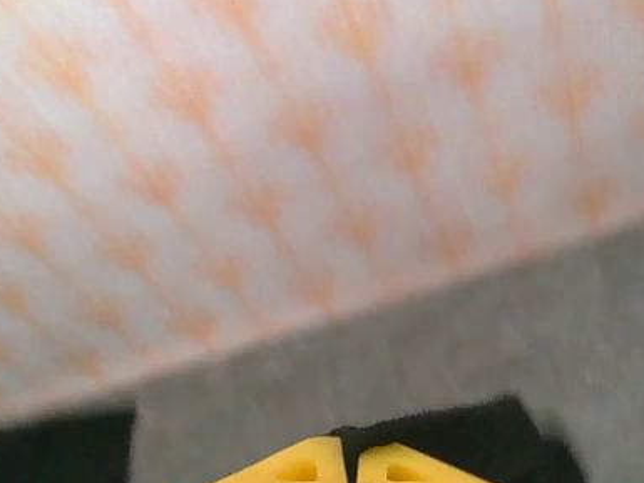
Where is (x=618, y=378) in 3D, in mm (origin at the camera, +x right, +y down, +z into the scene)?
(238, 110, 513)

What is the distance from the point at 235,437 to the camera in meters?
0.63

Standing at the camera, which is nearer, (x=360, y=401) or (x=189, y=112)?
(x=189, y=112)

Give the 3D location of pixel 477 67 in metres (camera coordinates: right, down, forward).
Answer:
(0.123, -0.137, 0.506)

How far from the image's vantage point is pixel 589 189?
1.954 feet

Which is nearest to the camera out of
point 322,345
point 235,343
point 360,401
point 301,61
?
point 301,61

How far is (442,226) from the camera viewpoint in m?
0.62

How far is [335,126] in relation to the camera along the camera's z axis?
0.54m

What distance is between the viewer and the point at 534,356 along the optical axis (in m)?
0.56

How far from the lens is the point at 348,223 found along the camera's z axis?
2.022 feet

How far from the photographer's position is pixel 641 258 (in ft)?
1.89

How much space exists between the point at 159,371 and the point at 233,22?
41.4 centimetres

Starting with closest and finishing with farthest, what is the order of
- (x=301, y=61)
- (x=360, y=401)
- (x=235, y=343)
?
(x=301, y=61), (x=360, y=401), (x=235, y=343)

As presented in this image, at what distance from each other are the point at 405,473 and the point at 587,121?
1.729 feet

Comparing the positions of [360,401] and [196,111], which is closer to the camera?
[196,111]

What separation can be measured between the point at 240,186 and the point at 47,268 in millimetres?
216

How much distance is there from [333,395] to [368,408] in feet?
0.13

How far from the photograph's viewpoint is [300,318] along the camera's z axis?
69.5 centimetres

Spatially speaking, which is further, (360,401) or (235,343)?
(235,343)

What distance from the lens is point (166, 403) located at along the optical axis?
69.9 cm

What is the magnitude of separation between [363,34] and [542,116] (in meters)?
0.17

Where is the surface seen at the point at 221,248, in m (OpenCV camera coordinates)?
(-0.095, 0.006, 0.632)

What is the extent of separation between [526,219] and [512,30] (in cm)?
20.1
